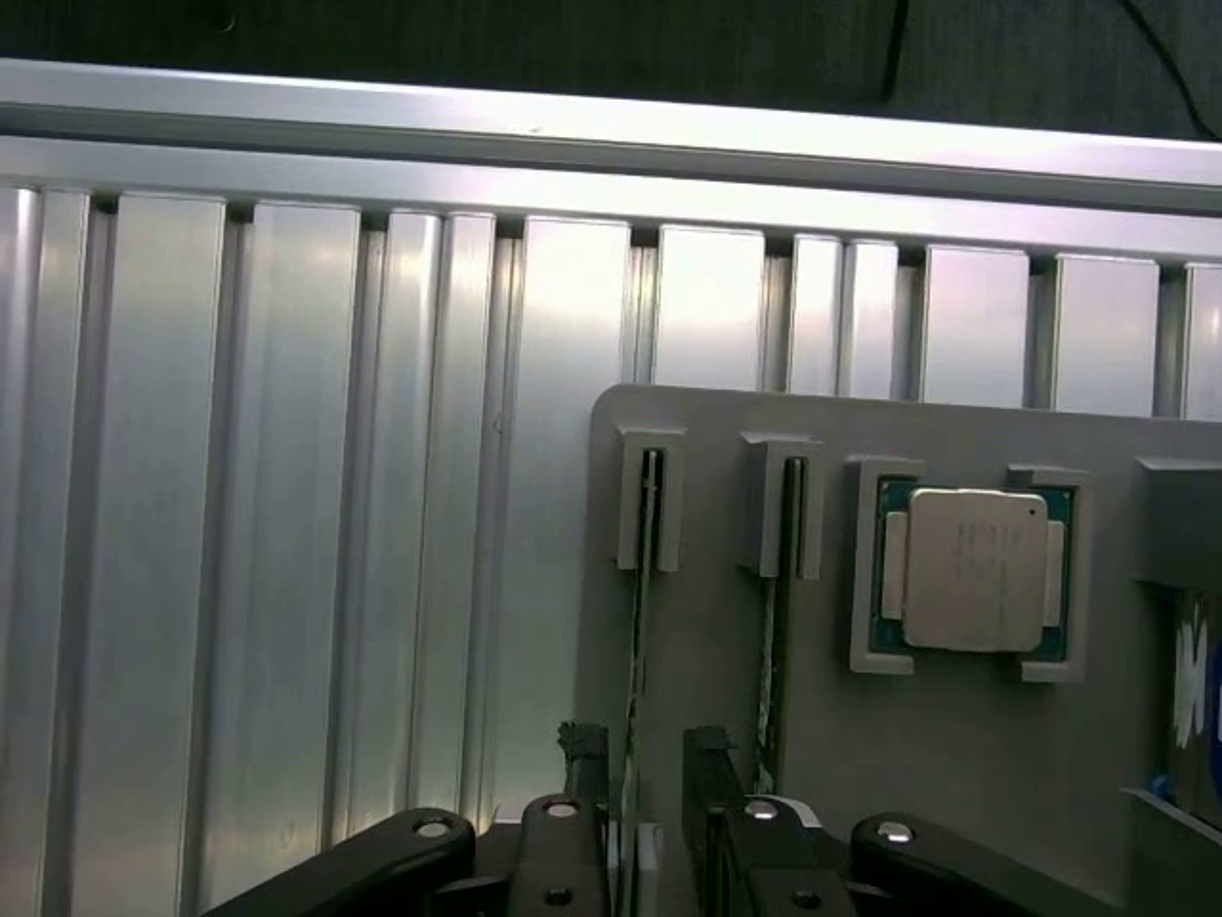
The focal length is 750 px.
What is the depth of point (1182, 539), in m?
0.20
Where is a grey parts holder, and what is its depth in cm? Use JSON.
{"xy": [1016, 749], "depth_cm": 21.3}
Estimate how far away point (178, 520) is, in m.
0.22
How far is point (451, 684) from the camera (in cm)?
21.8
